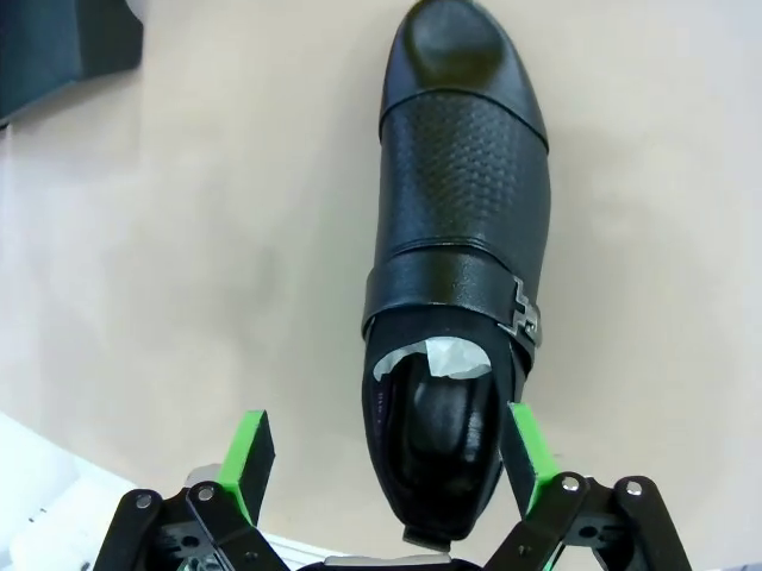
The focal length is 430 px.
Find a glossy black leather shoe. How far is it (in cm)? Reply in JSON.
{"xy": [464, 213], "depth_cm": 16.8}
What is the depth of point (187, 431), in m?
0.333
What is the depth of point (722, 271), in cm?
20.2
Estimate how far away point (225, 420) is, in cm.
31.7
